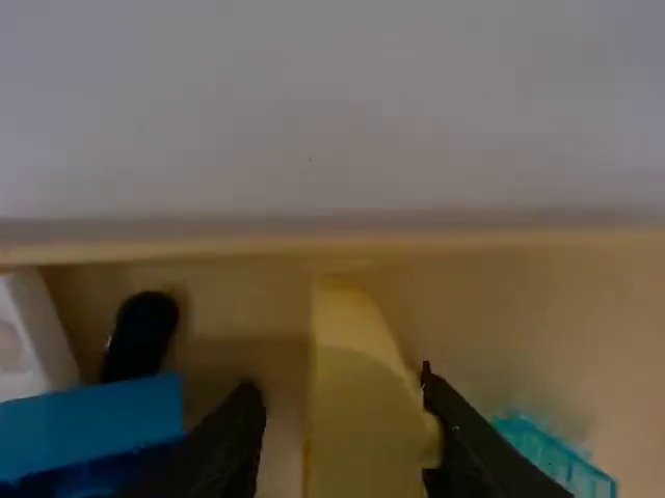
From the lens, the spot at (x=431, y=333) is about 0.098 meters away.
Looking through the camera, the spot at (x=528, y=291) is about 0.097 meters away.
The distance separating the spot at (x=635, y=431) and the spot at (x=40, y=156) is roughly 0.162 meters.
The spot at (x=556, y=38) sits 0.086 meters from the camera.
